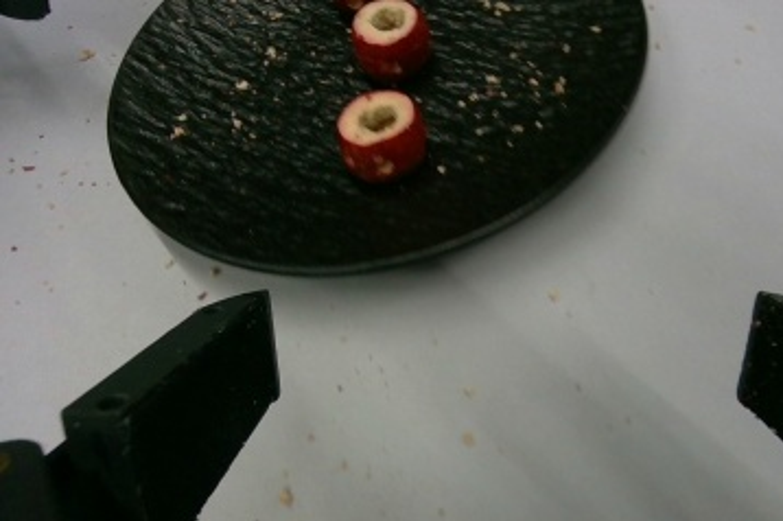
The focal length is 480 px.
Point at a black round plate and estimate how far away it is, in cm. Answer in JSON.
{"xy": [239, 79], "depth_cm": 20.0}
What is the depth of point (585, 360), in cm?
14.0
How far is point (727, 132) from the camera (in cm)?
17.2
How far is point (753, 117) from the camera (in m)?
0.17
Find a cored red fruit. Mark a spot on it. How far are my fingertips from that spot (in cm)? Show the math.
Where the fingertips would meet: at (500, 290), depth ~ 11.2 cm
Cored red fruit: at (381, 125), depth ~ 15.6 cm
Forward = object depth - fingertip depth = 15.6 - 11.2 = 4.4 cm
Right of the fingertips ~ -3.5 cm
Down from the fingertips ~ -5.1 cm
Total distance = sqrt(forward**2 + right**2 + down**2) = sqrt(4.4**2 + (-3.5)**2 + (-5.1)**2) = 7.6 cm
